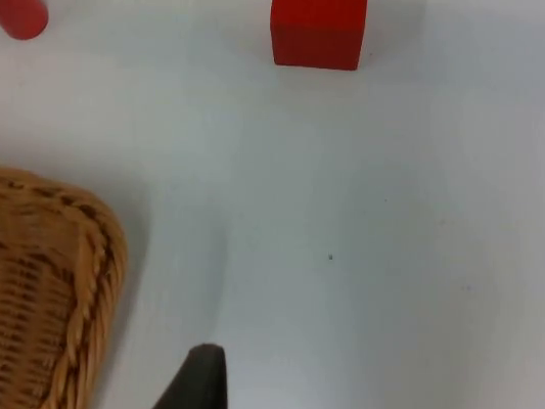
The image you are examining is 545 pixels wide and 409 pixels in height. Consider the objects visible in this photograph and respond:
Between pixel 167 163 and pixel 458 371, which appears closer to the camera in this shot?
pixel 458 371

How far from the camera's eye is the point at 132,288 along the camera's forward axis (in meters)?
0.342

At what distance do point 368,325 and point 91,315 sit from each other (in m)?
0.142

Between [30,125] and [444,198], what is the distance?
0.242 m

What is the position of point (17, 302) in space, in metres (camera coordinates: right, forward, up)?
(-0.138, 0.334, -0.053)

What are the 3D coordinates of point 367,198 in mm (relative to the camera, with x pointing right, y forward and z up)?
(53, 347, 3)

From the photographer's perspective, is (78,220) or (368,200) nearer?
(78,220)

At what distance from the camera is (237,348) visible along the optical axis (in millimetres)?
331

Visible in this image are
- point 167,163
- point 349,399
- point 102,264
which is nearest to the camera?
point 102,264

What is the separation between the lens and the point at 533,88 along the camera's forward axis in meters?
0.356

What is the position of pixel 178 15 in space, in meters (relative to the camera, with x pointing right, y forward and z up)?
(-0.057, 0.379, 0.114)

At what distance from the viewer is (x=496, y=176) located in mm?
346

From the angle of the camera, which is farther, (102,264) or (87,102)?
(87,102)

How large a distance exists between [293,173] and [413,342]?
0.366ft

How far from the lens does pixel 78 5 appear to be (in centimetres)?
38.5

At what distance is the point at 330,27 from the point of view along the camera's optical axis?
317mm

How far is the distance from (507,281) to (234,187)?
154mm

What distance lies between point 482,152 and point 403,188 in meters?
0.047

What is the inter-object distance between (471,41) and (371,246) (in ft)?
0.436

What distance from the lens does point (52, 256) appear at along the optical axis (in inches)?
13.35

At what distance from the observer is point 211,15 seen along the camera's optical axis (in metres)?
0.378

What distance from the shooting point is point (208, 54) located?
37.2 centimetres

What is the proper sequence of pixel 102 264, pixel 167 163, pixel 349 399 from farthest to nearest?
pixel 167 163
pixel 349 399
pixel 102 264
